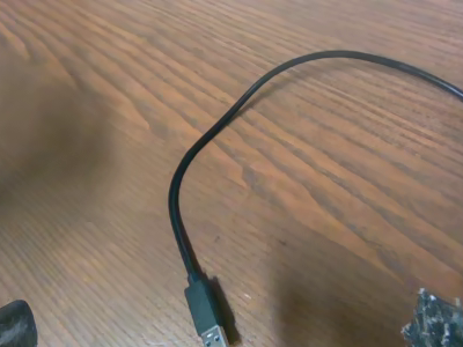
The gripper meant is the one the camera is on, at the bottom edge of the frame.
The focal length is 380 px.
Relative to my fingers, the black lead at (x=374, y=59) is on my right.
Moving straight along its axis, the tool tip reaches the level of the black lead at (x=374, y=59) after 19.5cm.
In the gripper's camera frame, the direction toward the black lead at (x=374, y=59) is up.
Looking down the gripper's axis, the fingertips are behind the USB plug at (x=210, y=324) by 7.5cm.
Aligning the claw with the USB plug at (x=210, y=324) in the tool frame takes 0.3cm left and 6.1cm down.
